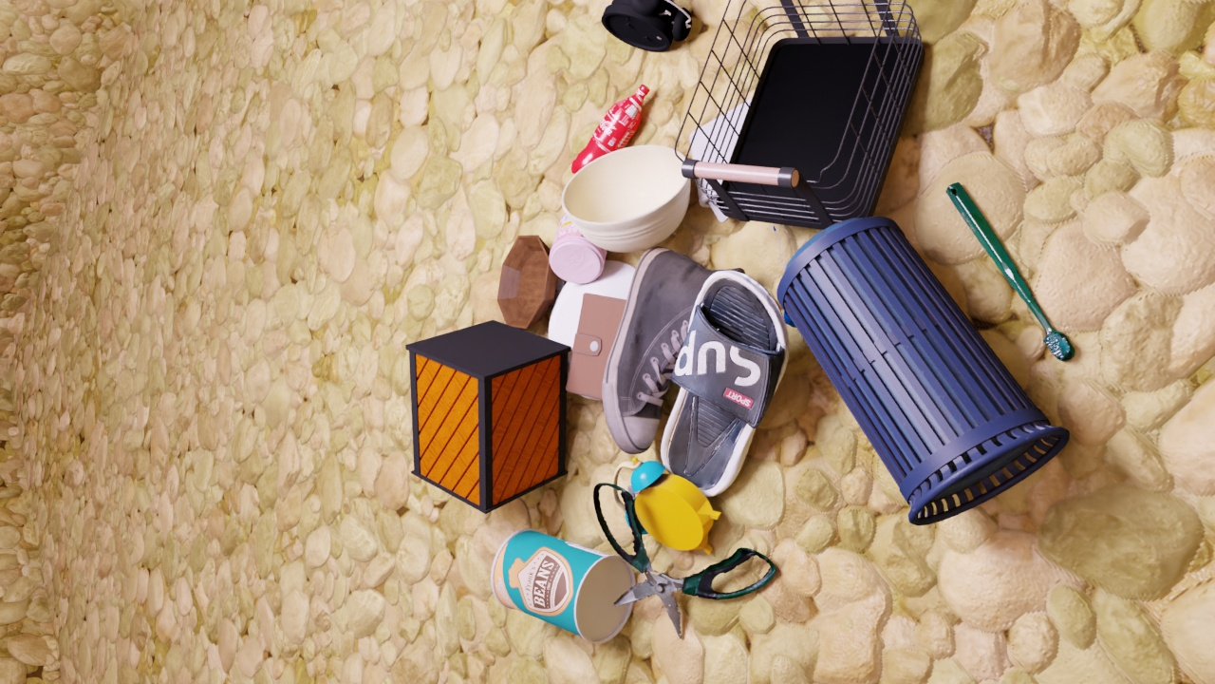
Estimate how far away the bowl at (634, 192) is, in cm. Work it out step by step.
Edges: (561, 201), (689, 200)
Real size ≈ 14.8 cm
Size in pixels = √((689 - 561)² + (201 - 200)²) = 128 px
Focal length ≈ 870 px
Depth = focal length · real size / size in pixels = 870 · 14.8 / 128 = 100.6 cm
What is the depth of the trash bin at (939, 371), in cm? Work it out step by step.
Edges: (832, 225), (1000, 493)
Real size ≈ 27.5 cm
Size in pixels = √((1000 - 832)² + (493 - 225)²) = 316 px
Depth = focal length · real size / size in pixels = 870 · 27.5 / 316 = 75.7 cm
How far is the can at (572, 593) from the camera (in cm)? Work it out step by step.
Edges: (493, 562), (632, 608)
Real size ≈ 17.3 cm
Size in pixels = √((632 - 493)² + (608 - 562)²) = 146 px
Depth = focal length · real size / size in pixels = 870 · 17.3 / 146 = 103.1 cm
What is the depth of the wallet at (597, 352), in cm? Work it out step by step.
Edges: (607, 296), (580, 396)
Real size ≈ 12.1 cm
Size in pixels = √((607 - 580)² + (396 - 296)²) = 104 px
Depth = focal length · real size / size in pixels = 870 · 12.1 / 104 = 101.2 cm
